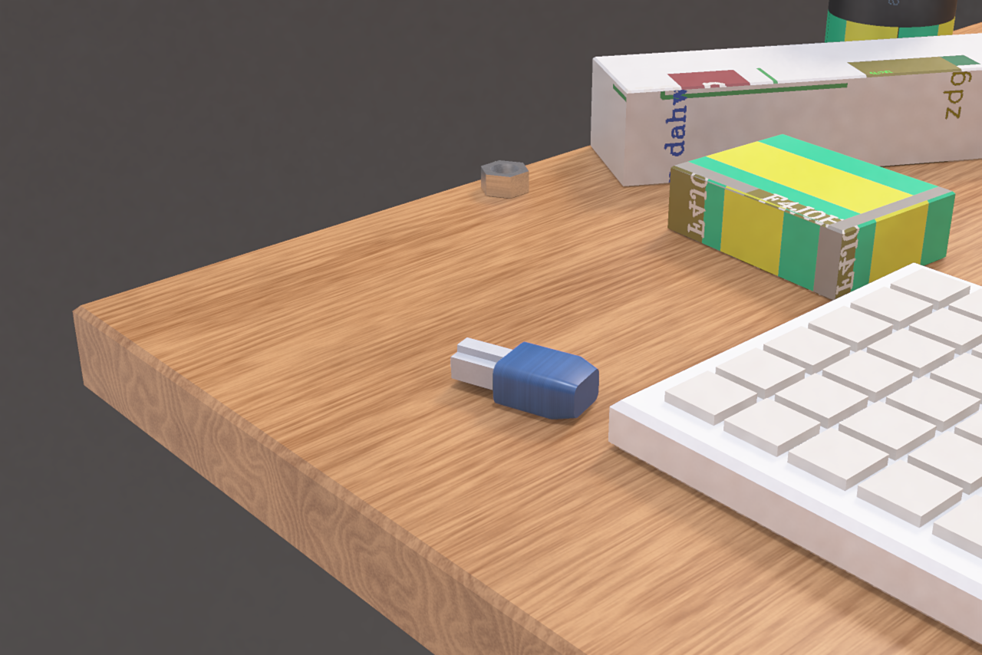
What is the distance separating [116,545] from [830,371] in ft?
2.102

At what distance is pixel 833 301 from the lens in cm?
39.5

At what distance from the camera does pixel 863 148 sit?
0.529m

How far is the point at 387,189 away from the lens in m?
0.941

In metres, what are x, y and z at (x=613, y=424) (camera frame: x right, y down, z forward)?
(0.031, 0.024, 0.347)

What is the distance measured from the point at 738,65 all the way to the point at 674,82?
3.4 centimetres

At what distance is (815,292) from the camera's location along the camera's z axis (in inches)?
17.03

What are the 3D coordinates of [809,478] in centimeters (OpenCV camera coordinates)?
(7.2, 3.4, 31.3)

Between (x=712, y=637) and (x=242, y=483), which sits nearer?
(x=712, y=637)

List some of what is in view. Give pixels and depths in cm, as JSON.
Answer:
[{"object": "box", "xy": [809, 214], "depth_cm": 42.9}, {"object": "plug", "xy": [528, 377], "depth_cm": 36.1}]

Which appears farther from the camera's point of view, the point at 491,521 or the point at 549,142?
the point at 549,142

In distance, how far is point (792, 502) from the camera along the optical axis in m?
0.308

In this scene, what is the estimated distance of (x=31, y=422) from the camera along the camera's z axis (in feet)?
2.683

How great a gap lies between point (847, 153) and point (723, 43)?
24.56 inches

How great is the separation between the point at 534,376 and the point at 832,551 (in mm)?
93

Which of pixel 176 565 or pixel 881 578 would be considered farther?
pixel 176 565

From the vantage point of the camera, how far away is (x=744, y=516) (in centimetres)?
32.4

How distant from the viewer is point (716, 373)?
0.355m
